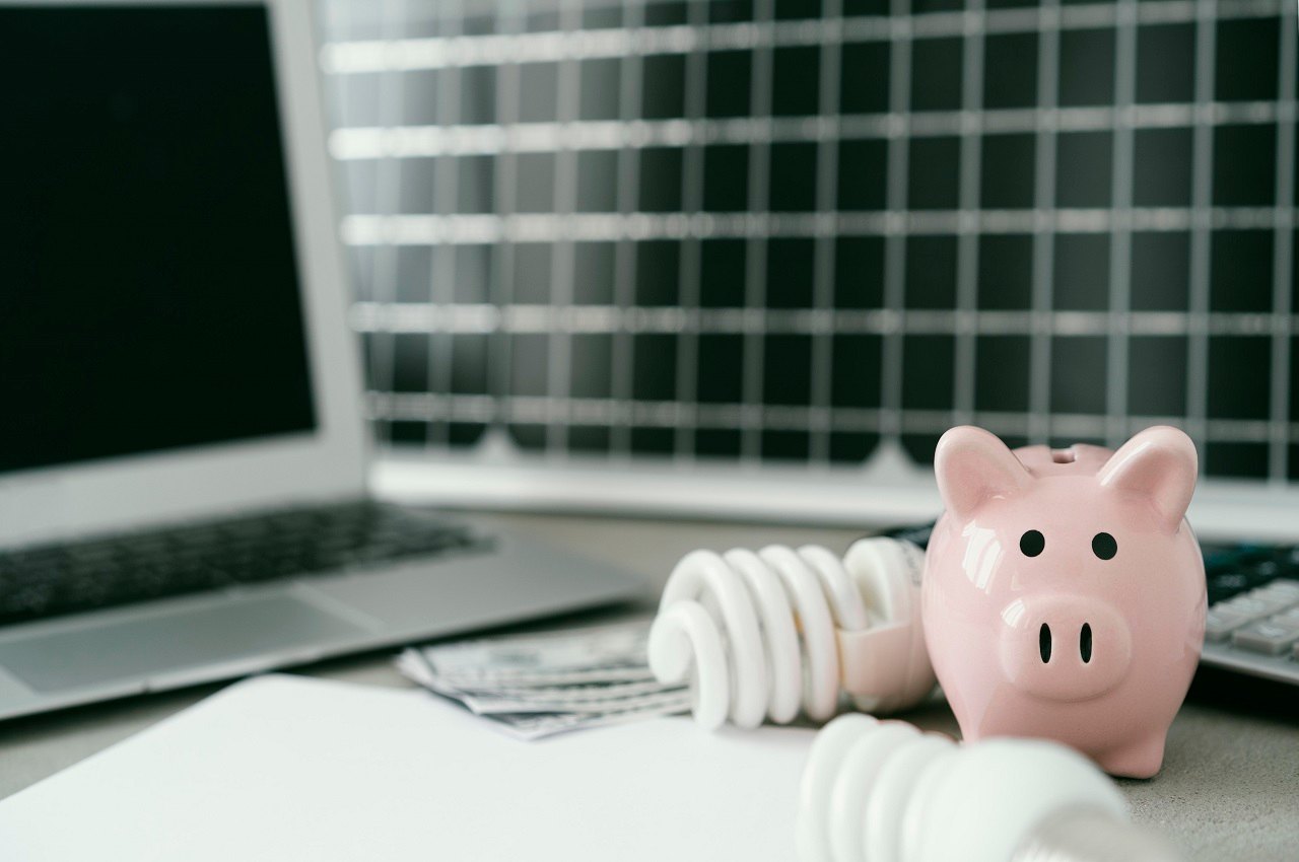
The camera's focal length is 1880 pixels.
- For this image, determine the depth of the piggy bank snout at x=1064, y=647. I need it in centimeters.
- 49.2 centimeters.
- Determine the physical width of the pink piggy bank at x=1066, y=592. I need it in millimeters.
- 75 millimeters.
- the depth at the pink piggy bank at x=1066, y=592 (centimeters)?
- 49.1 centimeters.
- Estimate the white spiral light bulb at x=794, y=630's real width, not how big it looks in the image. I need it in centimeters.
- 5.1 centimeters.
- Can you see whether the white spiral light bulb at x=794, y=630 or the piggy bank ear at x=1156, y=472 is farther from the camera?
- The white spiral light bulb.
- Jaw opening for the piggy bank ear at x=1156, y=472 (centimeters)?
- 2.3 centimeters.
